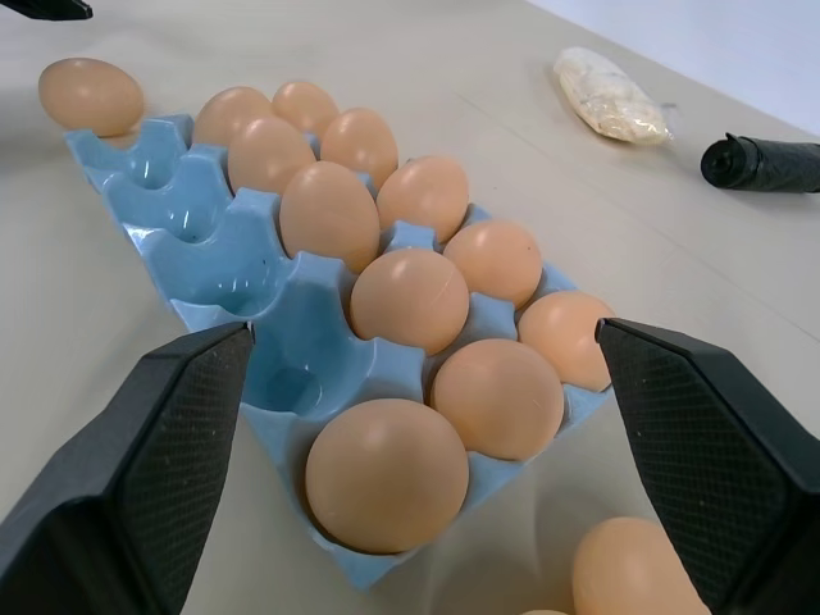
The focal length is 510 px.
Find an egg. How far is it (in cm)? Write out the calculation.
Location: (388, 473)
Edges: (305, 476), (468, 476)
Apparent size = 468 − 305 = 163 px
True size ≈ 4.4 cm
Distance from the camera = focal length × true size ÷ apparent size = 510 × 4.4 ÷ 163 = 13.8 cm
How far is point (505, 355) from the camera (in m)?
0.16
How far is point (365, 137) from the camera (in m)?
0.24
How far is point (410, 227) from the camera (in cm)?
21.7
